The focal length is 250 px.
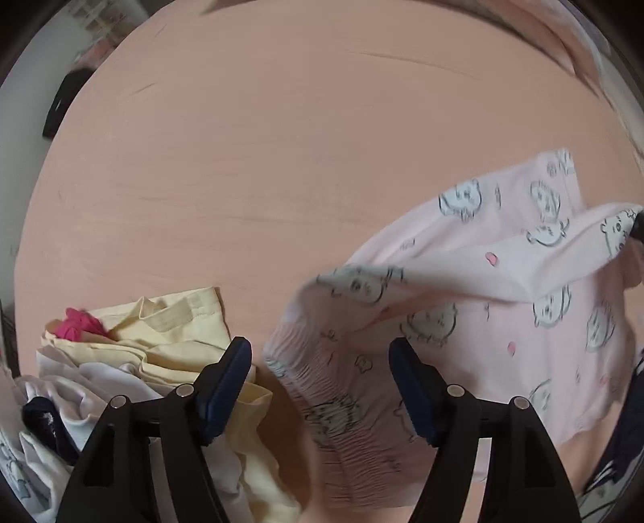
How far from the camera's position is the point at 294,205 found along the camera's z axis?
171 mm

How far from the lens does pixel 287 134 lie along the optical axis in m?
0.182

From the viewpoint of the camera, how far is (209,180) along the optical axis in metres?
0.185

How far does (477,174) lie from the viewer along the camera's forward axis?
155 millimetres

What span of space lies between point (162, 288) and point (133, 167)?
157 mm

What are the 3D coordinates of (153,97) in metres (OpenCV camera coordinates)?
(-0.230, -0.246, 0.224)

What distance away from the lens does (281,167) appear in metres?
0.177

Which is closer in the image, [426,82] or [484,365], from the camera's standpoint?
[484,365]

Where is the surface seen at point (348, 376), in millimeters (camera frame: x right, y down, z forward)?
(19, 65, 144)

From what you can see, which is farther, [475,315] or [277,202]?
[277,202]

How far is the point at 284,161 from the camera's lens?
17.8 cm

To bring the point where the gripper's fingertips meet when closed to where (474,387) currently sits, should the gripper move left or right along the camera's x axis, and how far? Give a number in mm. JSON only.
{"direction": "right", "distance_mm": 106}

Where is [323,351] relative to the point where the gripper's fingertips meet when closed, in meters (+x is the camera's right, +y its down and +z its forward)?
(0.004, 0.012, 0.012)

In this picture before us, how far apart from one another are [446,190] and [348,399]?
15.6cm

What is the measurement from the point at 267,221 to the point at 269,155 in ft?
0.190

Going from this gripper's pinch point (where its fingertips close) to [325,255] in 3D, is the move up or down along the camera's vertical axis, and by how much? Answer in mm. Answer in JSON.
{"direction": "up", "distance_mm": 46}

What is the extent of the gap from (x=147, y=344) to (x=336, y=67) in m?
0.310

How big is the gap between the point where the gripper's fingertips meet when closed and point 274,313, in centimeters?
4.3

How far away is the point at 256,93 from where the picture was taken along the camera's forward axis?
0.639 ft

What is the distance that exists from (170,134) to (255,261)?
18.7 centimetres

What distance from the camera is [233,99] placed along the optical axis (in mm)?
198

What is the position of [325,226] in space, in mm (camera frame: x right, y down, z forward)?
(6, -31, 165)

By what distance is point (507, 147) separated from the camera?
0.154 meters

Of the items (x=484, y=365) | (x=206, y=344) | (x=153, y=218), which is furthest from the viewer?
(x=153, y=218)

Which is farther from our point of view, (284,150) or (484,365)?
(284,150)

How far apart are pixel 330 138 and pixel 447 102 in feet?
0.410

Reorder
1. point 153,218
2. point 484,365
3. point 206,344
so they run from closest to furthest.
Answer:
point 484,365 < point 206,344 < point 153,218
